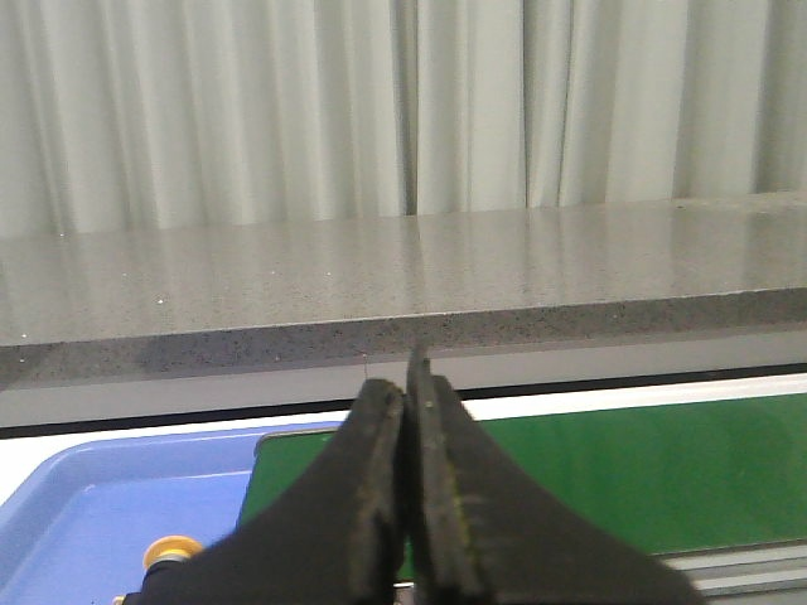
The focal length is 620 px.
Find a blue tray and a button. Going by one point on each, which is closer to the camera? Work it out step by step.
Blue tray: at (90, 504), depth: about 48.4 cm
Button: at (172, 551), depth: about 38.0 cm
Depths: 38.0 < 48.4
Answer: button
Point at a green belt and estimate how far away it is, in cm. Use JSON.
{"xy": [631, 466], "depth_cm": 37.9}
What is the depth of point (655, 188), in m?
1.23
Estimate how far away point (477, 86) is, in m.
1.13
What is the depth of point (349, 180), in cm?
119.1
